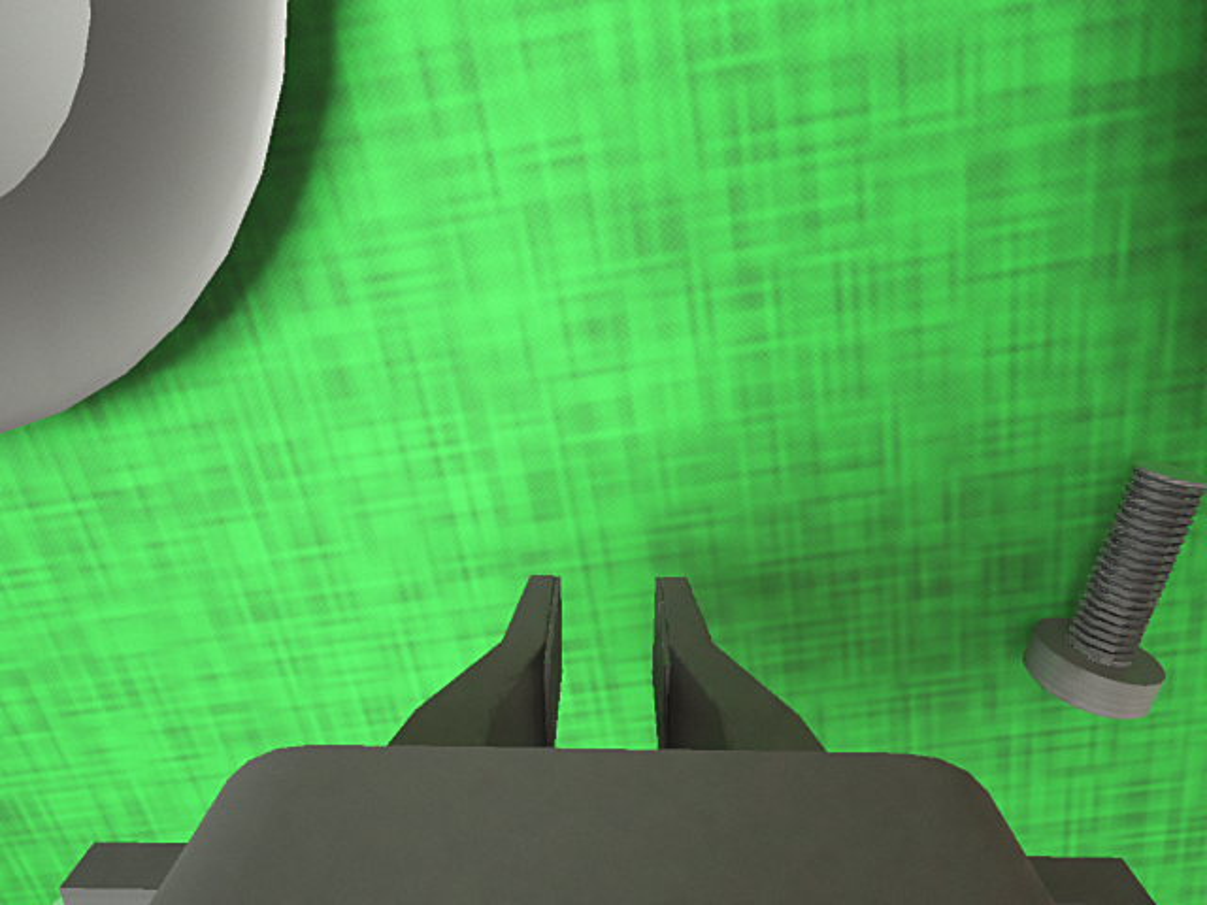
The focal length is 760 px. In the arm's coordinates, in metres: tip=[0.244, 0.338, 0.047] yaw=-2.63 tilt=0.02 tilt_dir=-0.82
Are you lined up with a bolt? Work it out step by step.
Bolt: at (1119, 602)
Spot straight below the gripper: (609, 519)
Offset right in the image: about 0.096 m
Offset up in the image: about -0.009 m
Image right, in the arm's axes = (cos(yaw), sin(yaw)) = (cos(-2.63), sin(-2.63)) = (-0.872, -0.490)
Image up, in the arm's axes = (-sin(yaw), cos(yaw)) = (0.490, -0.872)
Move = offset right * image right + offset up * image up = 0.096 * (-0.872, -0.490) + (-0.009) * (0.490, -0.872) = (-0.088, -0.039) m
Goal = tip + move = (0.244, 0.338) + (-0.088, -0.039) = (0.156, 0.299) m
Distance to move = sqrt((-0.088)^2 + (-0.039)^2) = 0.096 m
Lined up (within 0.02 m)? 0.096 >= 0.02, so no
